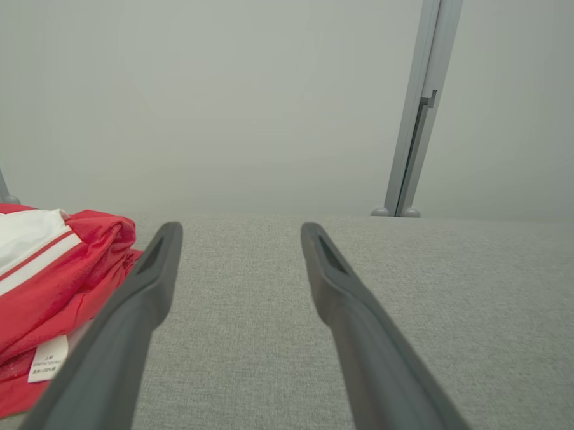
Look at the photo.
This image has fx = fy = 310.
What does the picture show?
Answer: Two grey gripper fingers reach over a grey, fabric-like surface with a crumpled red and white cloth item on the left and a pale wall with a metal post behind.
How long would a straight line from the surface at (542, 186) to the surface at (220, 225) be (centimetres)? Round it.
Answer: 73 cm
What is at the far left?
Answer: It's a crumpled red and white piece of fabric, possibly clothing.
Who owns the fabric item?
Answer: The photo doesn't show who owns it.
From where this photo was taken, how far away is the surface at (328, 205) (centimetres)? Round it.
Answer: 75 cm
